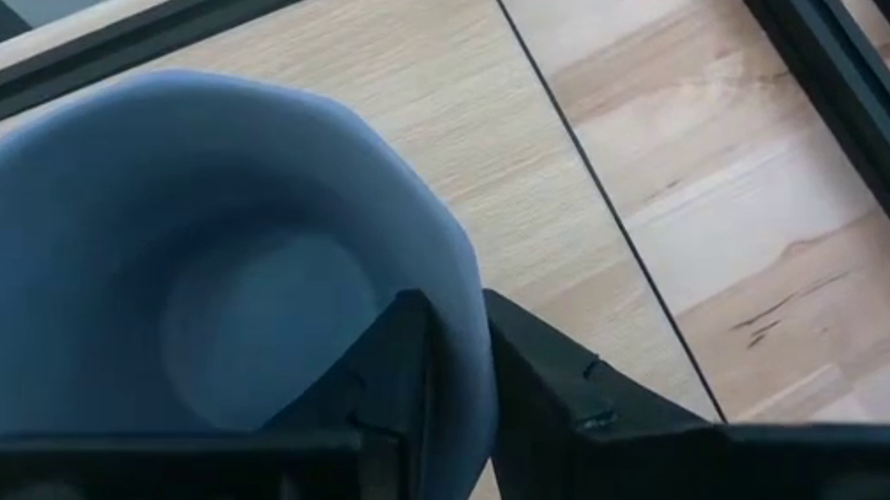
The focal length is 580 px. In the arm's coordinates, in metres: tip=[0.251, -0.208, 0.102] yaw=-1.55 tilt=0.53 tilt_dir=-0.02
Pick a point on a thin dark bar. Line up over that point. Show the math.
Thin dark bar: pixel (889, 140)
Where the gripper would land: (411, 310)
Gap right in the picture ≈ 0.190 m
Gap up in the picture ≈ 0.068 m
Picture right, in the arm's axes = (cos(yaw), sin(yaw)) = (cos(-1.55), sin(-1.55)) = (0.021, -1.000)
Picture up, in the arm's axes = (-sin(yaw), cos(yaw)) = (1.000, 0.021)
Move = gap right · picture right + gap up · picture up = 0.190 · (0.021, -1.000) + 0.068 · (1.000, 0.021) = (0.072, -0.189) m
New position = tip + move = (0.251, -0.208) + (0.072, -0.189) = (0.323, -0.397) m
Length of the move = √(0.072² + (-0.189)²) = 0.202 m
Lined up before the move (within 0.02 m)? 0.202 ≥ 0.02, so no
